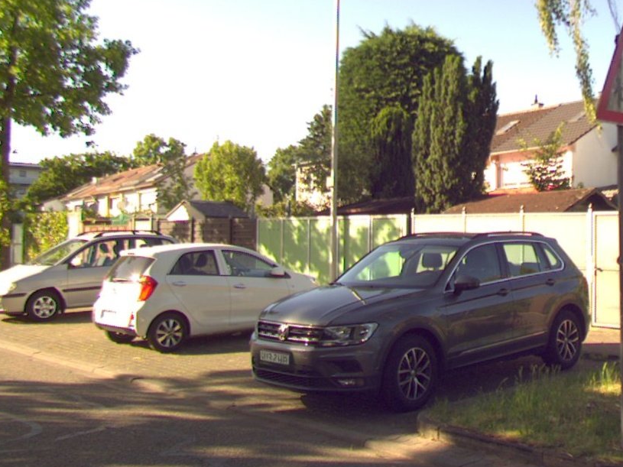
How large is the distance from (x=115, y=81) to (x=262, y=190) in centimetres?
921

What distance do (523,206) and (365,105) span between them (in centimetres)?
1177

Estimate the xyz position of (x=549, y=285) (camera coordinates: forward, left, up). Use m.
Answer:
(8.45, -2.74, -0.59)

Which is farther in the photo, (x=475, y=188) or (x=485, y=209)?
(x=475, y=188)

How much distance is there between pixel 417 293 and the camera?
23.6ft

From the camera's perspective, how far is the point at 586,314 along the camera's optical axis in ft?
29.4

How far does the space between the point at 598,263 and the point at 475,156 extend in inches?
167

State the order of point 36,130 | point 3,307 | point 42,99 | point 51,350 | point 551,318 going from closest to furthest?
point 551,318
point 51,350
point 3,307
point 42,99
point 36,130

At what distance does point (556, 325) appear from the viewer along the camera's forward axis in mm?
8570

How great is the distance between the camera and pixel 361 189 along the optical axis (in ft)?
65.7

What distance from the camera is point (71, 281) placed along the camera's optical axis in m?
15.7

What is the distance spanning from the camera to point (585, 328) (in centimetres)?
888

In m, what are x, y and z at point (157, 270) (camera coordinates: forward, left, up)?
(11.27, 2.08, -0.50)

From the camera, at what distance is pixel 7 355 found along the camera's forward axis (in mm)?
11660

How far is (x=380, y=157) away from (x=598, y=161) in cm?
1587

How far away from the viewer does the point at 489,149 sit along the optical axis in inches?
610

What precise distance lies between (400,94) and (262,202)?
5.51m

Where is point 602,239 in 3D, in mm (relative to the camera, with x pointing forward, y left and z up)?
(11576, -4630, -103)

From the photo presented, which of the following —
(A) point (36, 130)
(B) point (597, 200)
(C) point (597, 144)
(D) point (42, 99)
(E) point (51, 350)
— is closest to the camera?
(E) point (51, 350)

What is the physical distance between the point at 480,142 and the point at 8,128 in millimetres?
11980

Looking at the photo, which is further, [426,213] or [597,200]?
[426,213]

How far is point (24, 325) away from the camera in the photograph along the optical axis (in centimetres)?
1503

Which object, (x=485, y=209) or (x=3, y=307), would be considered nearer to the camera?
(x=485, y=209)
